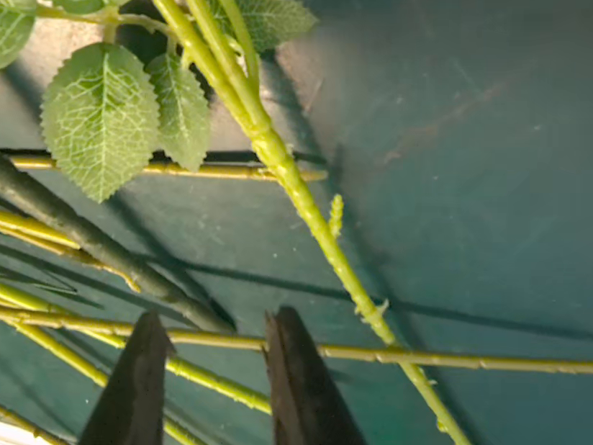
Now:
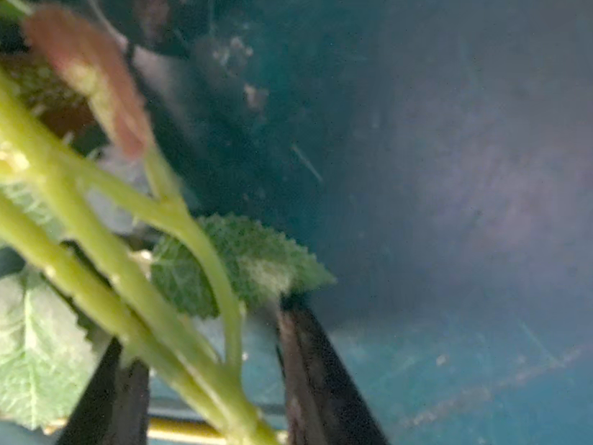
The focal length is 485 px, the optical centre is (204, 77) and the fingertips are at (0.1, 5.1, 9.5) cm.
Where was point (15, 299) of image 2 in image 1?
[97, 60]
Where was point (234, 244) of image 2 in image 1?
[244, 2]
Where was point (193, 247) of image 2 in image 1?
[223, 1]
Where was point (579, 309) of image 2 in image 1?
[493, 46]
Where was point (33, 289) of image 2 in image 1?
[110, 52]
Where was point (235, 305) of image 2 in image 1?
[252, 48]
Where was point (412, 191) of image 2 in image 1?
out of view
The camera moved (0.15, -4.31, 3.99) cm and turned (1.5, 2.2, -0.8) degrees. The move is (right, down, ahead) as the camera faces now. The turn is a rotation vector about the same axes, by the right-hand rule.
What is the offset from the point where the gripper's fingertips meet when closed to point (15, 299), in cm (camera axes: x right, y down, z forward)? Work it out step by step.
In image 1: (97, 60)
Lens distortion: small
With the camera's turn undone = (97, 60) rotated by (-1.5, -2.2, 0.8) degrees = (78, 71)
Disparity in y = 71 - 299 = -228 px
Pixels from centre = 71 - 77 = -6 px
Depth = (focal length · move down - pixels from centre · move ahead) / disparity = (485 · (-4.31) - (-6) · 3.99) / (-228) = (-2090.35 - (-23.94)) / (-228) = -2066.41 / (-228) = 9.1 cm
Right of the camera ≈ -3.6 cm
Down from the camera ≈ 3.9 cm
Offset = (right, down, depth) - fingertips = (-3.6, 3.9, 9.1) - (0.1, 5.1, 9.5) = (-3.7, -1.2, -0.4) cm
Between the fingers? maybe
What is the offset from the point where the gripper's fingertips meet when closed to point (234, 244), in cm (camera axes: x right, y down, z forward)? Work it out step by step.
In image 1: (244, 2)
Lens distortion: small, but non-square pixels can throw off triangulation
Depth by eye ≈ 8.1 cm
Right of the camera ≈ 0.5 cm
Down from the camera ≈ 2.6 cm
Offset = (right, down, depth) - fingertips = (0.5, 2.6, 8.1) - (0.1, 5.1, 9.5) = (0.4, -2.5, -1.4) cm
Between the fingers? no
